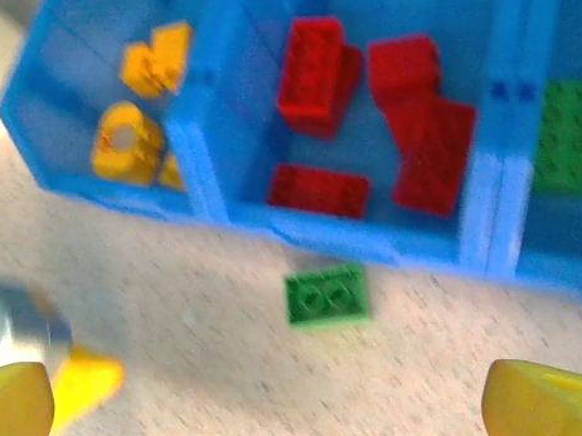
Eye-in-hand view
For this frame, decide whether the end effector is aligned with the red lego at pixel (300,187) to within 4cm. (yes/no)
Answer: no
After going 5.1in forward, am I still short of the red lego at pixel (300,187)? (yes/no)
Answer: yes
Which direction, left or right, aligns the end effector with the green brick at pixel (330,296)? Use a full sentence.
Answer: The green brick at pixel (330,296) lies to the gripper's right.
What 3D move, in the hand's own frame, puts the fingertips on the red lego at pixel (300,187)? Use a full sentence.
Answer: In gripper coordinates, the offset from the fingertips to the red lego at pixel (300,187) is 0.024m right, 0.060m down and 0.224m forward.
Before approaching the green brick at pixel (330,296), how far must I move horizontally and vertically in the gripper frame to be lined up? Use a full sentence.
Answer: To center the green brick at pixel (330,296) on the tool axis, the gripper moves 0.040m right and 0.107m down.
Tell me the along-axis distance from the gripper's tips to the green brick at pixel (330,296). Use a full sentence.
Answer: The green brick at pixel (330,296) lies ahead of the gripper tips, along the gripper axis, by 0.170m.
